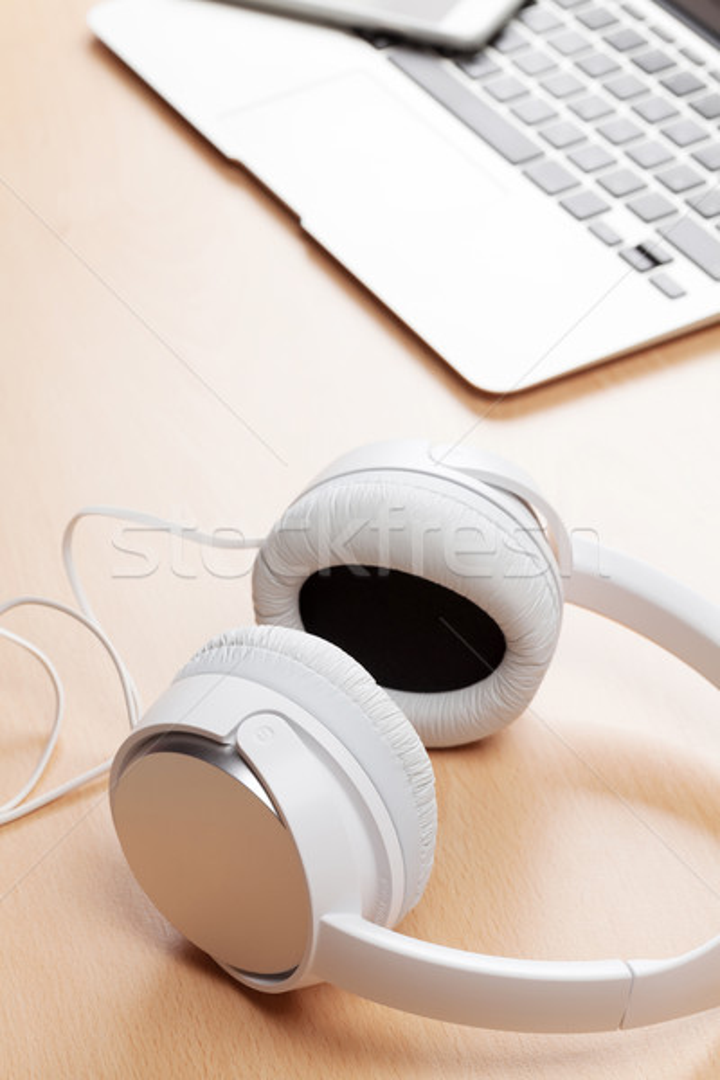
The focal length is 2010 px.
The object referred to as the ear cup at <420, 593> is roughly 9.0 centimetres long.
Of the ear cup at <420, 593> and the keyboard key at <467, 107>, the lower depth value goes to the ear cup.
The estimate for the length of the laptop trackpad is 11.3 centimetres.
Taking depth into account, the laptop trackpad at <359, 157> and the ear cup at <420, 593> are 24.3 centimetres apart.
